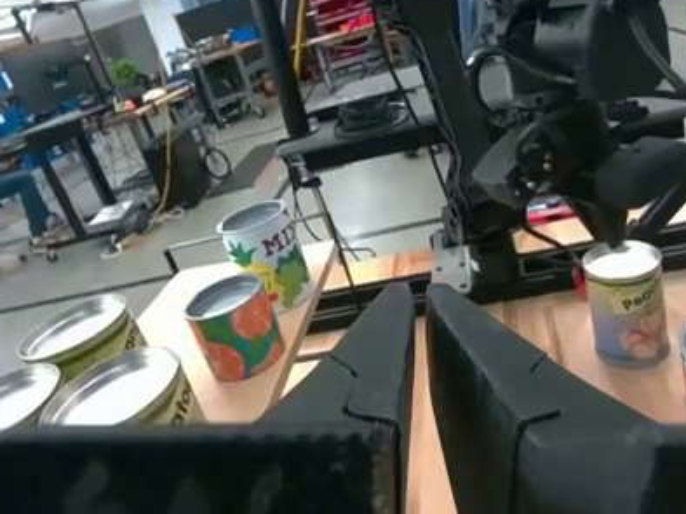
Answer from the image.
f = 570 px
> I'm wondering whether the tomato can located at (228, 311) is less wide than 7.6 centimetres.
yes
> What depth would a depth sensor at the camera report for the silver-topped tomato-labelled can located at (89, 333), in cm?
~34.2 centimetres
